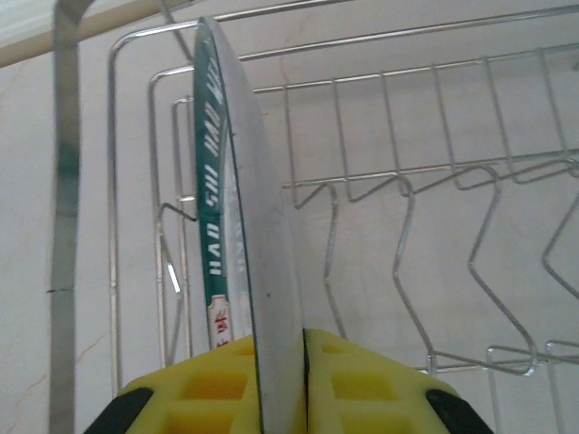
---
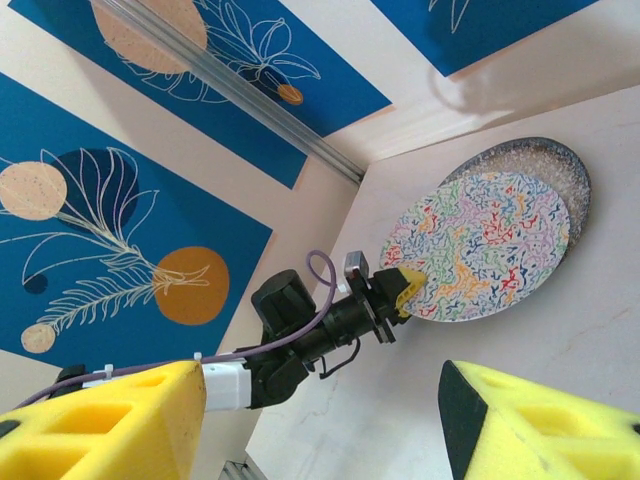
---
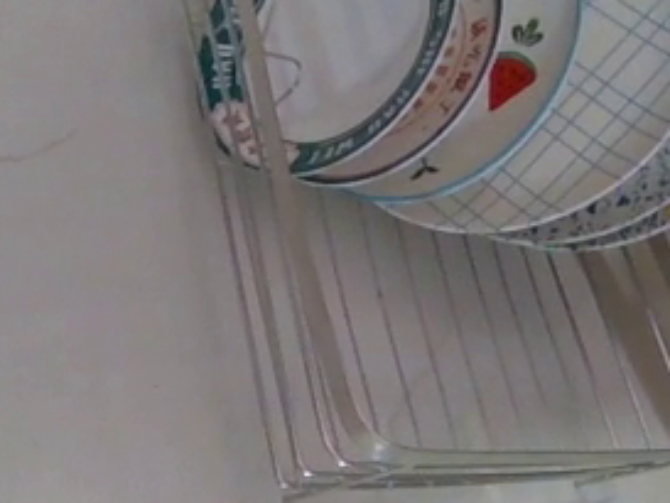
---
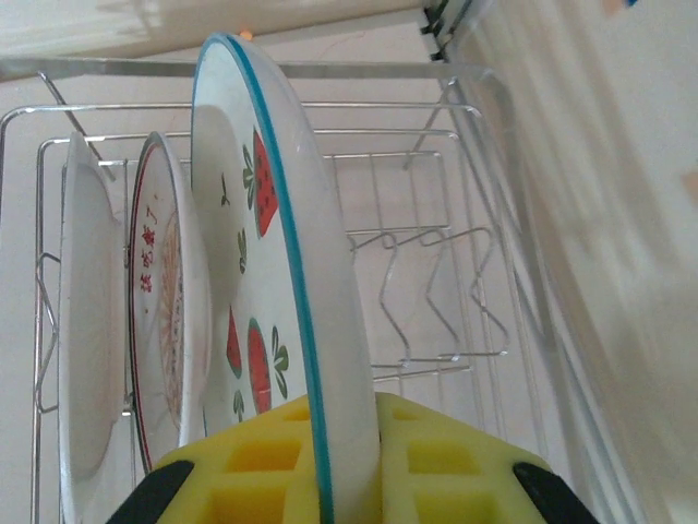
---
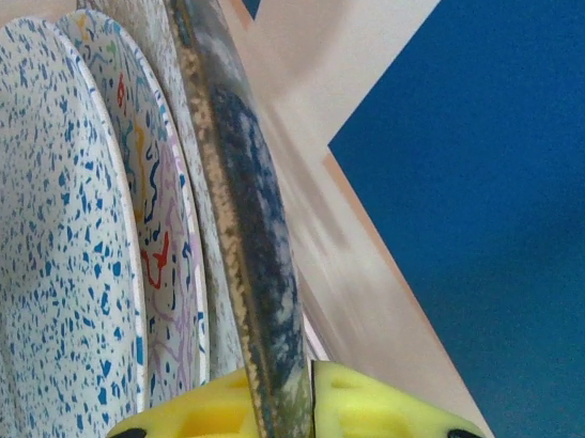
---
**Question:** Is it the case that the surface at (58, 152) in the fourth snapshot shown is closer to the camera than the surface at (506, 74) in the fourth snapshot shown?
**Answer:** Yep

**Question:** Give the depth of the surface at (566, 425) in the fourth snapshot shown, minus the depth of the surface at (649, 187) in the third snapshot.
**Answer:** -8.0 inches

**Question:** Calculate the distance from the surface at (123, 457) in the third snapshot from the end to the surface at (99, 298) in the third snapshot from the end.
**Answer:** 3.3 inches

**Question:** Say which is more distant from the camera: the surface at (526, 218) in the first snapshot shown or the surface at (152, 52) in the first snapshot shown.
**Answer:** The surface at (152, 52) in the first snapshot shown

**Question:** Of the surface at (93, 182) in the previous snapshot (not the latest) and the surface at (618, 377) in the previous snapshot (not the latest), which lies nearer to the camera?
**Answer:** The surface at (93, 182) in the previous snapshot (not the latest)

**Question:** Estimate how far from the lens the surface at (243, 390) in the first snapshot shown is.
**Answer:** 2.6 inches

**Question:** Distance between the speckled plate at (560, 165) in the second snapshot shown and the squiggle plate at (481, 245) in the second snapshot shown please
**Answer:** 5.7 inches

